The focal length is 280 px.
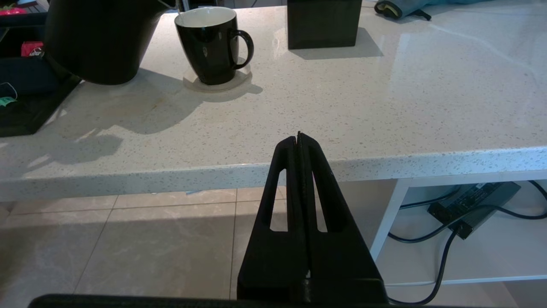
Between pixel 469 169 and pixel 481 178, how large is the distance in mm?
39

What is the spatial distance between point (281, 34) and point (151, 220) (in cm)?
103.9

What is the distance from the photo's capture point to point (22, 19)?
1.588 ft

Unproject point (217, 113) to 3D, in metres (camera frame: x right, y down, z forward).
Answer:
(-0.077, -0.057, 0.376)

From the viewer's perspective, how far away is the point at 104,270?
1.092 metres

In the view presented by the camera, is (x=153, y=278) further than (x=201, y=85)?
Yes

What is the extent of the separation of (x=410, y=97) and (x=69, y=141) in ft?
1.524

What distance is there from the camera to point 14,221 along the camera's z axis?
1.284 m

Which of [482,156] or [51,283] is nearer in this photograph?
[482,156]

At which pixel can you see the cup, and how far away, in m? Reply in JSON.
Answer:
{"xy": [212, 47], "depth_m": 0.389}

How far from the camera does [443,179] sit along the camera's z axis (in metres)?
0.344

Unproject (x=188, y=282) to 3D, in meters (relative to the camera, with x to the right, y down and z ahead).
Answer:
(-0.326, 0.487, 1.040)

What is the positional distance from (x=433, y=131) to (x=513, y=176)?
0.117 m

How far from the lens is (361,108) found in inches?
14.60

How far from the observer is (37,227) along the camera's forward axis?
4.115ft

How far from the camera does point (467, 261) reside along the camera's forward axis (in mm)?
634

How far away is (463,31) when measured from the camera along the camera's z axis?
20.99 inches

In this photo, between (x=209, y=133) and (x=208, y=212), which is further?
(x=208, y=212)
